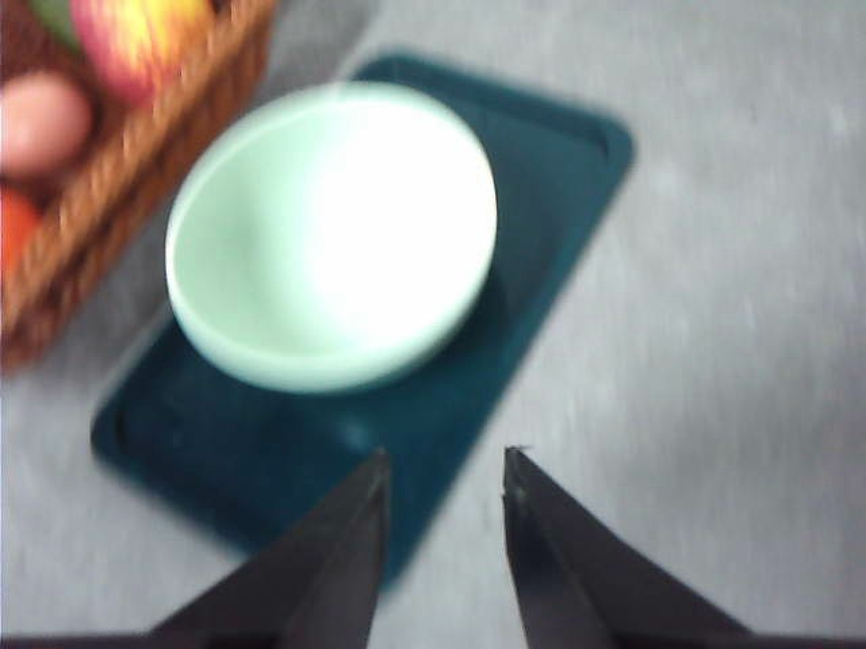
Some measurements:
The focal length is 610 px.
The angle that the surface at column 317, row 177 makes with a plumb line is 29°.
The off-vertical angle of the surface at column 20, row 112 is 75°.
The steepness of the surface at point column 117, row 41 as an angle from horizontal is 43°.
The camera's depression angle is 66°.
